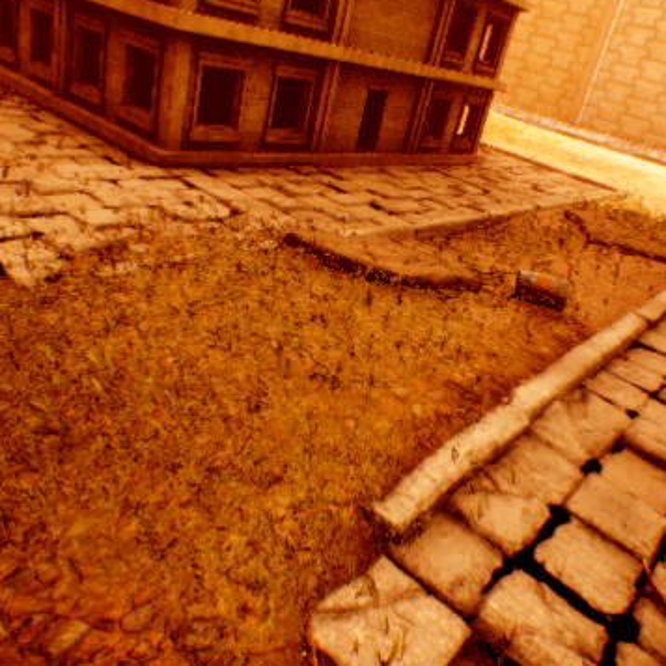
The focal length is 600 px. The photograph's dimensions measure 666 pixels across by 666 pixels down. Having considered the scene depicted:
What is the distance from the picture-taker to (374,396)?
5.92m

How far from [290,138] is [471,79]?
350 inches

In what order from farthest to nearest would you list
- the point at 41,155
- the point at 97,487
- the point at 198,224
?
the point at 41,155 → the point at 198,224 → the point at 97,487

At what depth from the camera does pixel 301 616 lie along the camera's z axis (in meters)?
4.11

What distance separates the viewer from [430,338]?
7.11 m

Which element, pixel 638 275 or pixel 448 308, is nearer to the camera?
pixel 448 308

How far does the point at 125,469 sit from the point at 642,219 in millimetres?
21145

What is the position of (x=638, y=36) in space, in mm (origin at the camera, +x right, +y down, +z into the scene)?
(22161, -21500, 40124)

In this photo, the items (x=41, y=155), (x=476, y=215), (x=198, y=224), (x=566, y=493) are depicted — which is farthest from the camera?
(x=476, y=215)

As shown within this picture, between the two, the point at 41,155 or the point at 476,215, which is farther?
the point at 476,215

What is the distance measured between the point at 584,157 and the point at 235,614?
106 ft

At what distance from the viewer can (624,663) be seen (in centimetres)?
416

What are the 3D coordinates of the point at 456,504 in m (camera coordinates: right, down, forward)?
(1.06, 1.43, 5.12)

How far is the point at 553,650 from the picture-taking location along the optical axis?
4063 millimetres

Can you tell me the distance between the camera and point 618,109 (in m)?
42.2

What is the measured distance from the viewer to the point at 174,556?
4.45 meters

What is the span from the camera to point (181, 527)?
4.66 metres

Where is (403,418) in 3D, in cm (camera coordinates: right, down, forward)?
(69, 79, 572)

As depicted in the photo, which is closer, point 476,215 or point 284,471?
point 284,471

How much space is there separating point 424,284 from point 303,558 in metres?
5.78

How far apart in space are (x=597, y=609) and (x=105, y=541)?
369 cm

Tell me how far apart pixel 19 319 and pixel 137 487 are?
3453mm

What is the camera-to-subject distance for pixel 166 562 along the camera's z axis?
14.5 feet
